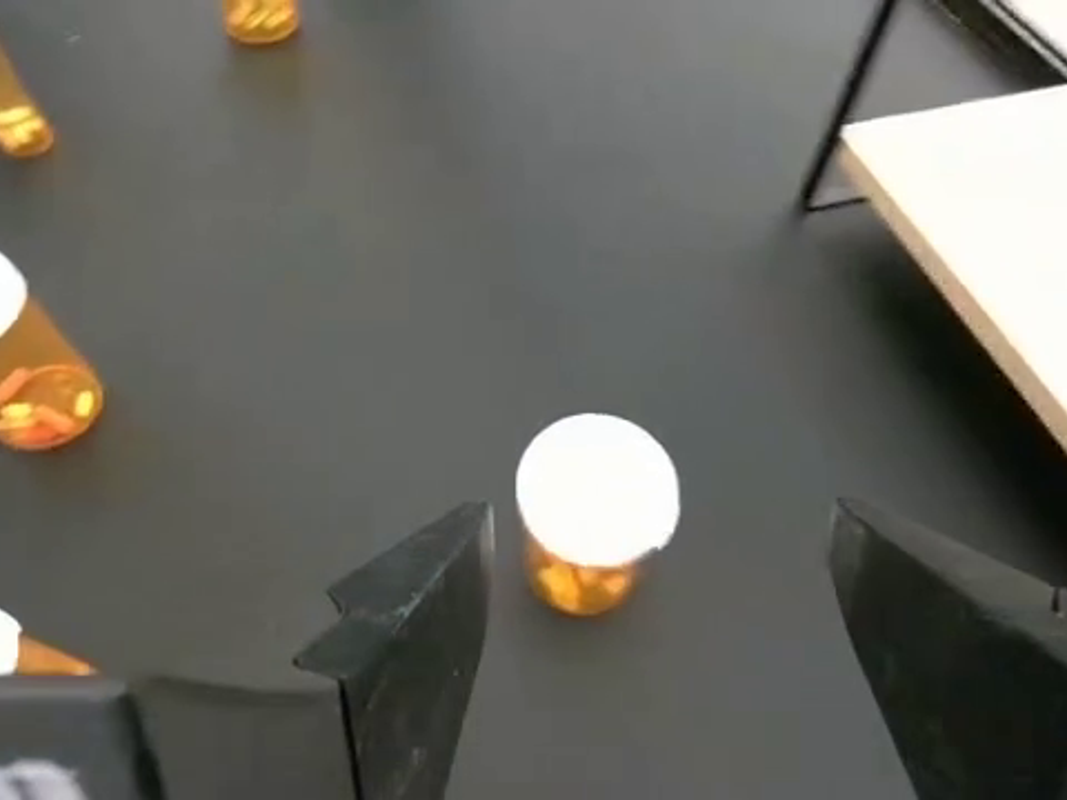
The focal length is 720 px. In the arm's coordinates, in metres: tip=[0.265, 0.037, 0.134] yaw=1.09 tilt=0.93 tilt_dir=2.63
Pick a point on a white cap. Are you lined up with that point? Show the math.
White cap: pixel (599, 490)
Spot straight below the gripper: (598, 705)
Error right in the picture ≈ -0.003 m
Error up in the picture ≈ 0.046 m
Picture right, in the arm's axes = (cos(yaw), sin(yaw)) = (cos(1.09), sin(1.09)) = (0.462, 0.887)
Picture up, in the arm's axes = (-sin(yaw), cos(yaw)) = (-0.887, 0.462)
Move = error right · picture right + error up · picture up = -0.003 · (0.462, 0.887) + 0.046 · (-0.887, 0.462) = (-0.042, 0.019) m
Goal = tip + move = (0.265, 0.037) + (-0.042, 0.019) = (0.223, 0.056) m
Length of the move = √((-0.042)² + 0.019²) = 0.046 m
Lined up (within 0.02 m)? 0.046 ≥ 0.02, so no
